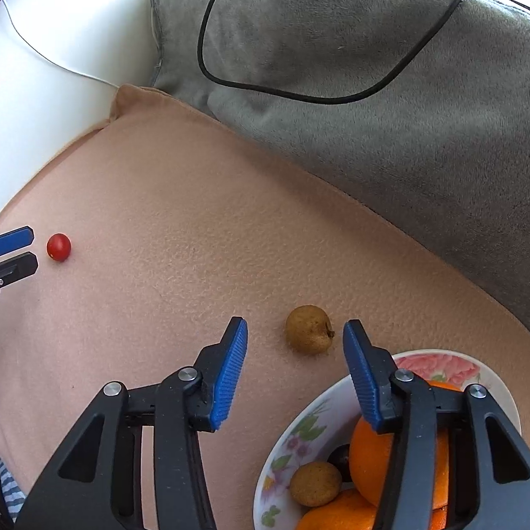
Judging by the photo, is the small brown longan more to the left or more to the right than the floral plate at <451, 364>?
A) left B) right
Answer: A) left
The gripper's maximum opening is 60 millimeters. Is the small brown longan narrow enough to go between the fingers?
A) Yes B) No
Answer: A) Yes
